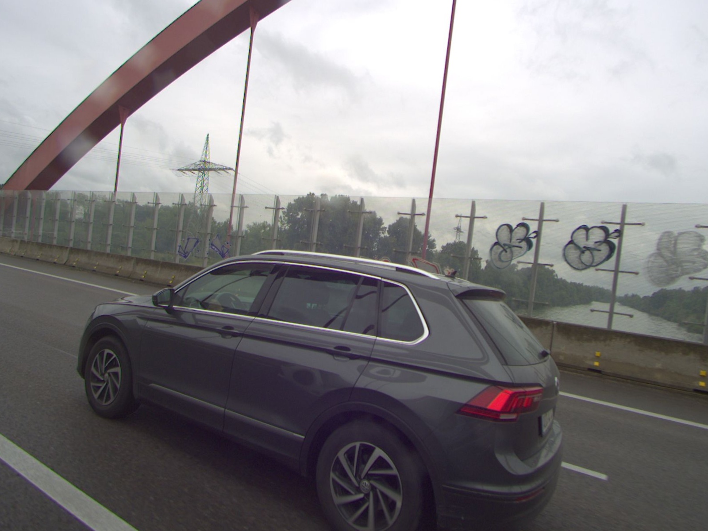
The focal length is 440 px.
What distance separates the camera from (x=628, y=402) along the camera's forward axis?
25.1 feet

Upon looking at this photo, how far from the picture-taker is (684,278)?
1061 centimetres

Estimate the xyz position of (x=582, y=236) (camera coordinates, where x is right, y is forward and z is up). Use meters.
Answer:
(6.13, 11.80, 0.75)

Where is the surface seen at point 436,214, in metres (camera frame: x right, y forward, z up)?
(2.61, 13.81, 1.54)

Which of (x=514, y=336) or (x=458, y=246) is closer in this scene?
(x=514, y=336)

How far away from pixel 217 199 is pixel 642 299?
52.7ft

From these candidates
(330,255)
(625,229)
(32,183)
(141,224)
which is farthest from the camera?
(330,255)

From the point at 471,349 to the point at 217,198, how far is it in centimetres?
1856

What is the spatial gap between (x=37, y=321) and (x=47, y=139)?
90.8ft

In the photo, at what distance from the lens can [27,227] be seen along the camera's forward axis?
28916 mm

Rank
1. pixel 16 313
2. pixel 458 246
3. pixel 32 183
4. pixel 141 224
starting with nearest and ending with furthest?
pixel 16 313, pixel 458 246, pixel 141 224, pixel 32 183

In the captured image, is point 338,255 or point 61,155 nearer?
point 61,155

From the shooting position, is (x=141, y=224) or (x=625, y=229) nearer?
(x=625, y=229)

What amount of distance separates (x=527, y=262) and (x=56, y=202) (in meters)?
27.4

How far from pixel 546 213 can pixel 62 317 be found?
39.6 ft

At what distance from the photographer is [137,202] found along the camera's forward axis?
22377 millimetres

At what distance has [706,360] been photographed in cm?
943

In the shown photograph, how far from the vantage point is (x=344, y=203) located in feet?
250

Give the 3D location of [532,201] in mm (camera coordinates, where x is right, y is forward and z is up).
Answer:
(5024, 12390, 1721)

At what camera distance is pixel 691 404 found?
8.28 meters

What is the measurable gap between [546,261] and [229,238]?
14.1 metres

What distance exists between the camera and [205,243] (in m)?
19.5

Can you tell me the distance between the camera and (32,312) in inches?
339
